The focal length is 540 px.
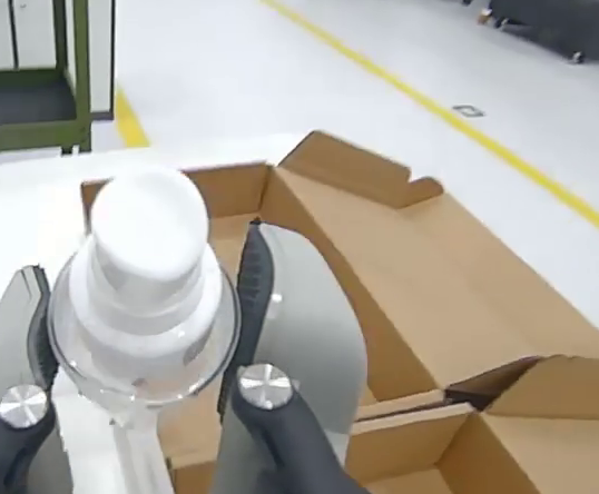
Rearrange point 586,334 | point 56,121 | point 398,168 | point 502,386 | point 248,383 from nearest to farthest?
point 248,383 < point 502,386 < point 586,334 < point 398,168 < point 56,121

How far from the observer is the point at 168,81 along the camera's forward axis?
2.395 metres

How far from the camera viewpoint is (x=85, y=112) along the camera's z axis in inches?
41.41

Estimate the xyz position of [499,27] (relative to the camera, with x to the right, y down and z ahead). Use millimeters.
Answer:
(1312, -1490, 4035)

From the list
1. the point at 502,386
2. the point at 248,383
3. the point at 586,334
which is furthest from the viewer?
the point at 586,334

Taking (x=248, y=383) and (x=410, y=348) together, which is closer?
(x=248, y=383)

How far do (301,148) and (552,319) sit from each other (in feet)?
1.010

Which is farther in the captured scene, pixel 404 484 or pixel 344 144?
pixel 344 144

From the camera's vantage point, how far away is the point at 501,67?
3.312 meters

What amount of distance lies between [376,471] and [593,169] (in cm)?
235.2

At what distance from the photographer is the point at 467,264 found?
0.655 m

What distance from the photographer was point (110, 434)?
0.384 metres

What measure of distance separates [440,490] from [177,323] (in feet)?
1.234

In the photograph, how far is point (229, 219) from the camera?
61.4 cm

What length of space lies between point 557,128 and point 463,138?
22.21 inches

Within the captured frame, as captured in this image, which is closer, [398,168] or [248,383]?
[248,383]

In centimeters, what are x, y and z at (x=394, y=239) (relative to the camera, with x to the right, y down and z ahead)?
(9.3, -0.7, 60.6)

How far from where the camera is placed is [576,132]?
2718 millimetres

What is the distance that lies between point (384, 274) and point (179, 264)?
43.3 cm

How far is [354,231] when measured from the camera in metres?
0.555

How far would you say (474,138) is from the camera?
8.051ft

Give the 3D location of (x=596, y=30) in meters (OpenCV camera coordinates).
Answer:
(1.681, -1.250, 3.524)

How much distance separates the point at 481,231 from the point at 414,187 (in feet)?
0.308
